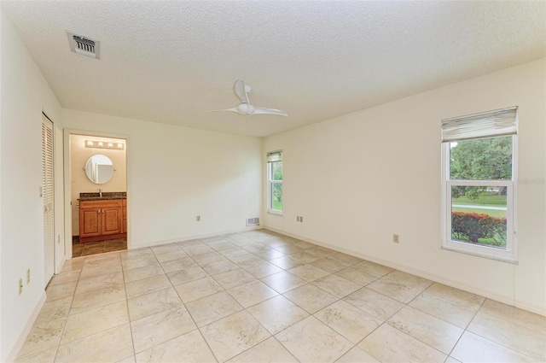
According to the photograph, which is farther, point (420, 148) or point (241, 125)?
point (241, 125)

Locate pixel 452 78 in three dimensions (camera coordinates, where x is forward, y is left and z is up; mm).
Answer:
(2521, -1998, 1148)

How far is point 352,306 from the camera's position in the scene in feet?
7.47

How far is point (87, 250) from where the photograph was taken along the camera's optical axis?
13.4 feet

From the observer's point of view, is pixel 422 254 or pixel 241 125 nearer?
pixel 422 254

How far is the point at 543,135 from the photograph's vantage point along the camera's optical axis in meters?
2.13

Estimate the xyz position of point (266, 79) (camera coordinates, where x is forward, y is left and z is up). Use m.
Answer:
(2.54, 0.07, 1.14)

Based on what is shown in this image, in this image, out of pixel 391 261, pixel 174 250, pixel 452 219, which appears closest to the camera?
pixel 452 219

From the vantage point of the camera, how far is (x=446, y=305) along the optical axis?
7.49 feet

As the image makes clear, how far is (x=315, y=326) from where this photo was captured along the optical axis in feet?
6.42

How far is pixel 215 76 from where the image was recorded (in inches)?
97.1

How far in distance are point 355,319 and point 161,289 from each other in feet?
6.91

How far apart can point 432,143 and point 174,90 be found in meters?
3.32

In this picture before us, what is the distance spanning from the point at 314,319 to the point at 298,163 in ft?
10.7

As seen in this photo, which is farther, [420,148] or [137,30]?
[420,148]

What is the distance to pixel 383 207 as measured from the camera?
338 centimetres

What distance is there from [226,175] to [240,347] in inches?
155

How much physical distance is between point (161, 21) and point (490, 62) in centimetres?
297

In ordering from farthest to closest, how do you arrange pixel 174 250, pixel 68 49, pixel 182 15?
1. pixel 174 250
2. pixel 68 49
3. pixel 182 15

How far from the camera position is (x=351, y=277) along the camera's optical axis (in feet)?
9.70

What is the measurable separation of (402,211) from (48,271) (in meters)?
4.60

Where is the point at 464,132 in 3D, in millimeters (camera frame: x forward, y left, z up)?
(2605, -2202, 559)

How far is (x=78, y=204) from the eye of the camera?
16.0ft
